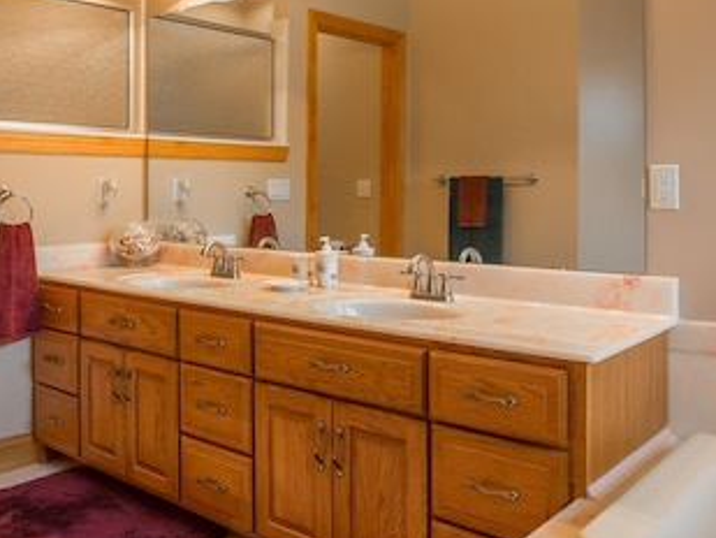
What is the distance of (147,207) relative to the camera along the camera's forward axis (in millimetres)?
3245

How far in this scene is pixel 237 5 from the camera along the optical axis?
2.90 m

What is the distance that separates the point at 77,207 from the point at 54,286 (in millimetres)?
390

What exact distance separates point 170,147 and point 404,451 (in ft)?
6.25

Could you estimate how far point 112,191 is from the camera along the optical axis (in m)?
3.13

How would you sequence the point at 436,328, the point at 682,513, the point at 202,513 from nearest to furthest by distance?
the point at 682,513, the point at 436,328, the point at 202,513

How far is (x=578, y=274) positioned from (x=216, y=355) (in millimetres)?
1044

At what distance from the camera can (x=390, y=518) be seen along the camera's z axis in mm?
1855

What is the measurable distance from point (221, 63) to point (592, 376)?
210cm

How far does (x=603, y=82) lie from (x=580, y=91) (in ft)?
0.22

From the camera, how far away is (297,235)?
277 centimetres

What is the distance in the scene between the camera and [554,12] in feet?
6.77

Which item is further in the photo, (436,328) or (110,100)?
(110,100)

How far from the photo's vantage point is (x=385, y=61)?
8.04ft

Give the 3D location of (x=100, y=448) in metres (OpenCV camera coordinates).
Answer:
(-0.91, 0.62, 2.67)

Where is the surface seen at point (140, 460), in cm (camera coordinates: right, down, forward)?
(-72, 62, 251)

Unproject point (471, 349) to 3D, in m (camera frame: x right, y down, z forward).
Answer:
(0.25, 0.17, 1.69)

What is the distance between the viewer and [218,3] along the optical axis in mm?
2966

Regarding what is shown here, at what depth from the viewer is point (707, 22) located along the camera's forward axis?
1815 millimetres

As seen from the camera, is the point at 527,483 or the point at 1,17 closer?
the point at 527,483

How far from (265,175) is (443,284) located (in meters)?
0.98

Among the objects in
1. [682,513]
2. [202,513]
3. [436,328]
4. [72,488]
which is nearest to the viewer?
[682,513]

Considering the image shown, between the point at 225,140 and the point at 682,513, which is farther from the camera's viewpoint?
the point at 225,140
